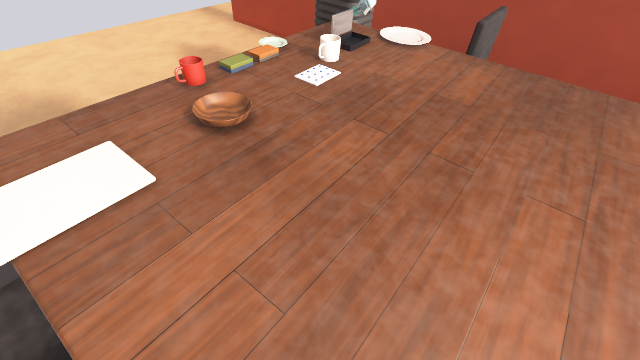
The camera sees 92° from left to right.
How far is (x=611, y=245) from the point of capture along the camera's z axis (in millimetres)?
777

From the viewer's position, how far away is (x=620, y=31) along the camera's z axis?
2.127 metres

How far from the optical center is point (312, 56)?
1.562 m

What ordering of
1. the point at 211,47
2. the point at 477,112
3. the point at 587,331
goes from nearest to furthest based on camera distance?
the point at 587,331 → the point at 477,112 → the point at 211,47

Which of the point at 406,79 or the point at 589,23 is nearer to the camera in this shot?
the point at 406,79

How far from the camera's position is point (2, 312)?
2.962 feet

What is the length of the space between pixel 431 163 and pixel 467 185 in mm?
126

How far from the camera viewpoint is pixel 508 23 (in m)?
2.491

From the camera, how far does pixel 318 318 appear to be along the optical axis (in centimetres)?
60.8

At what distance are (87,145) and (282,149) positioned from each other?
0.601 m

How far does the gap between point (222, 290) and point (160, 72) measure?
3.172m

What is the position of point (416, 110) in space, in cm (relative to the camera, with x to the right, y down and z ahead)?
(37.9, -27.3, 122.0)

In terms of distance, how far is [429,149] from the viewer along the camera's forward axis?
1035 millimetres

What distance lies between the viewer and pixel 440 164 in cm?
98.0

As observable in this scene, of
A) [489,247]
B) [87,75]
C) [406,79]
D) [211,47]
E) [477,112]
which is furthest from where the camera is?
[211,47]

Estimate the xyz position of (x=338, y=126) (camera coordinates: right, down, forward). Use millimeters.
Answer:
(66, -191, 1109)

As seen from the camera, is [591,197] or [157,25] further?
[157,25]

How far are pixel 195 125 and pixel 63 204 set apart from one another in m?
0.442

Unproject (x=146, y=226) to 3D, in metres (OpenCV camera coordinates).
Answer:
(-0.418, 0.112, 0.748)

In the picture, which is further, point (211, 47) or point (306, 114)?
point (211, 47)

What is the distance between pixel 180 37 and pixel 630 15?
427.6 cm

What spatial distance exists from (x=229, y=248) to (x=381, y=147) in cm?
58.3

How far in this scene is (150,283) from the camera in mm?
644
